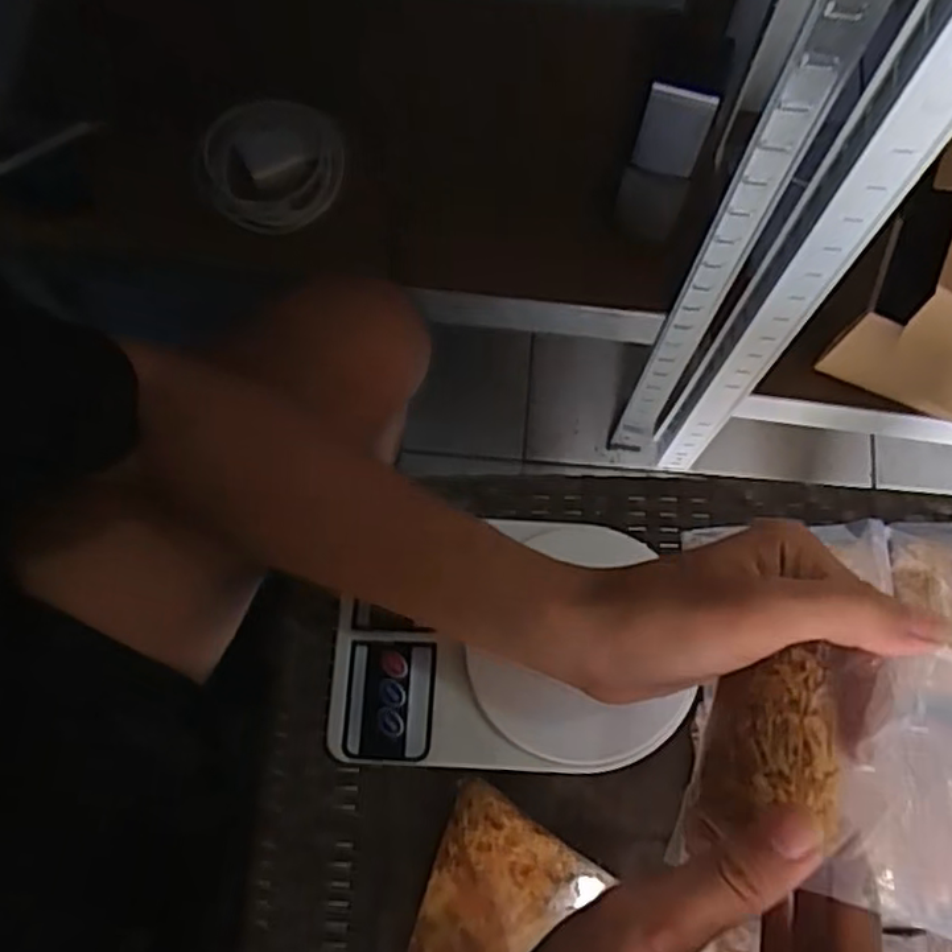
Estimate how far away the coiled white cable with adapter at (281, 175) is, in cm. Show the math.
Edge pixels: (198, 166), (345, 166)
Real size ≈ 11.7 cm
Apparent size = 345 − 198 = 147 px
Focal length ≈ 830 px
Distance from the camera = focal length × real size / apparent size = 830 × 11.7 / 147 = 66.1 cm
